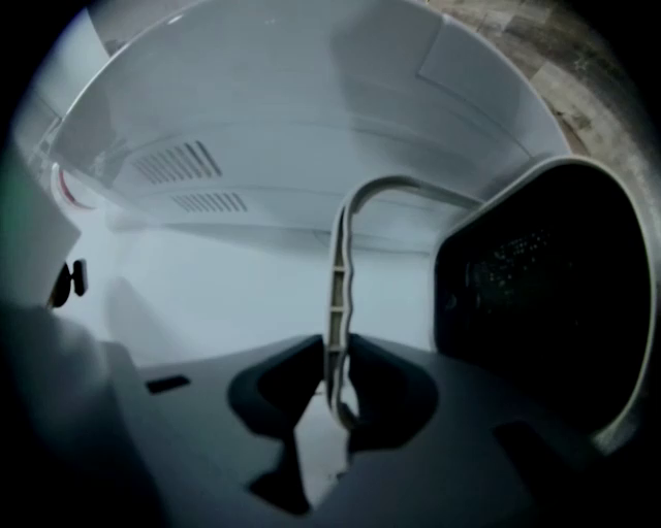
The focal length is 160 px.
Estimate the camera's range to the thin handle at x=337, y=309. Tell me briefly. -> 9.8 centimetres from the camera.
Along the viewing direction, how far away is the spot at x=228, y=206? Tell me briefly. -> 19.6 centimetres, roughly.
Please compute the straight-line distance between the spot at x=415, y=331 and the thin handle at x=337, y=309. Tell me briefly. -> My estimate is 22.8 centimetres.
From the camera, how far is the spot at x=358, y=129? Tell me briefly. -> I'd estimate 8.2 centimetres.
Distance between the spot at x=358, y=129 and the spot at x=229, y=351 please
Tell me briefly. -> 33.6 centimetres or so.
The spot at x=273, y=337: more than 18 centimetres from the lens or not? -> Yes.
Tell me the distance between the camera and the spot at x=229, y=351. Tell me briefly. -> I'd say 21.9 centimetres.
